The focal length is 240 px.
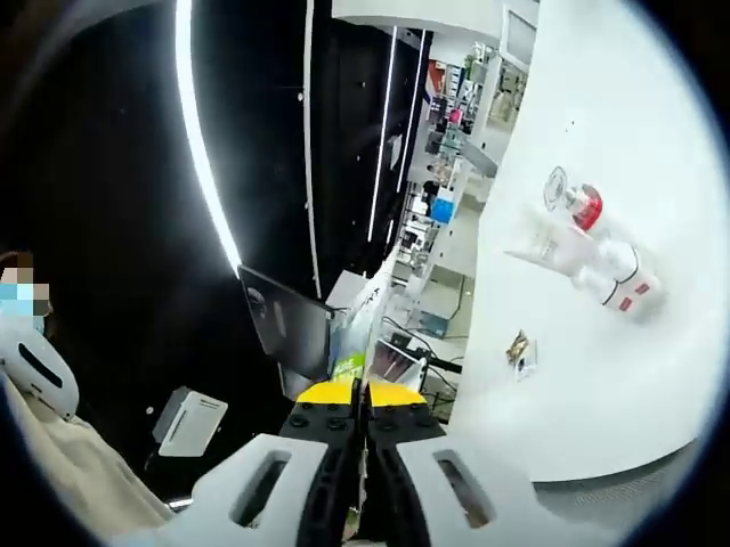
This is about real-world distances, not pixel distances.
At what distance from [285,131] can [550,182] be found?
111.72 inches

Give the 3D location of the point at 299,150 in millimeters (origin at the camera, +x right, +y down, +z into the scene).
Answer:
(-788, -1524, 2644)

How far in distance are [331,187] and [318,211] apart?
45.8 centimetres

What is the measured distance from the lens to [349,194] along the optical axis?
434.2 centimetres

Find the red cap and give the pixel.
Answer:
(590,210)

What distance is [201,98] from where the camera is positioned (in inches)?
48.25

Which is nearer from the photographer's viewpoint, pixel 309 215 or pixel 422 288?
pixel 309 215

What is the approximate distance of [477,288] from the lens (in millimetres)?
854

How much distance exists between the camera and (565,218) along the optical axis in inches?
6.30

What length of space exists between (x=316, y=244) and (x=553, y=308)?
3.909 meters

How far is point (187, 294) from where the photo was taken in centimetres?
183.9

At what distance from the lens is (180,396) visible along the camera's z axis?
1.712 m

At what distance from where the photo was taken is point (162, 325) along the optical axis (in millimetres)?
1607

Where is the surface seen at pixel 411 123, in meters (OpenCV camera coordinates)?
(1.164, -3.604, 4.890)

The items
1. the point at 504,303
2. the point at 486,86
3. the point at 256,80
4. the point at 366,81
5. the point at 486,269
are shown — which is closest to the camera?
the point at 504,303

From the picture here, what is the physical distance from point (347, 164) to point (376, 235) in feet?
8.342

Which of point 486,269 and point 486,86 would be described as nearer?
point 486,269

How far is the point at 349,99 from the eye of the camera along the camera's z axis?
3.083 meters
